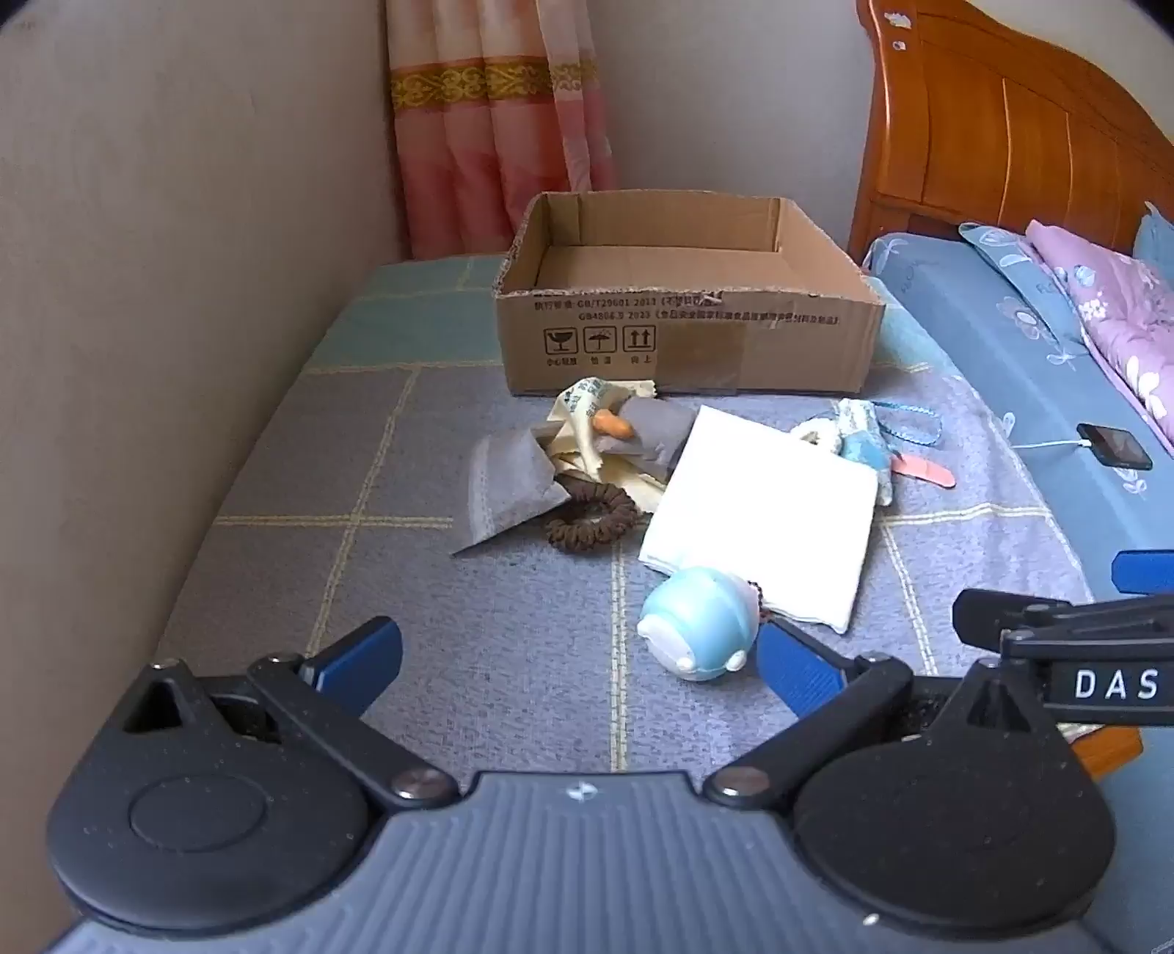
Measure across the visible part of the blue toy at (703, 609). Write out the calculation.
Real size ≈ 4.4 cm
Opposite edges: (678, 676), (718, 571)
Size in the image = √((718 − 678)² + (676 − 571)²) = 112 px
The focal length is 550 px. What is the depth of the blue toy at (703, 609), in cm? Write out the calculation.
Distance from the camera = focal length × real size ÷ size in the image = 550 × 4.4 ÷ 112 = 21.6 cm
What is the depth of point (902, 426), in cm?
33.5
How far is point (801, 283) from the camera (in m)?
0.46
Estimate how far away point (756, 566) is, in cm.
25.3
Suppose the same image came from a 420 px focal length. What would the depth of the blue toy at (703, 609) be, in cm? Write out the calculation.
Distance from the camera = focal length × real size ÷ size in the image = 420 × 4.4 ÷ 112 = 16.5 cm
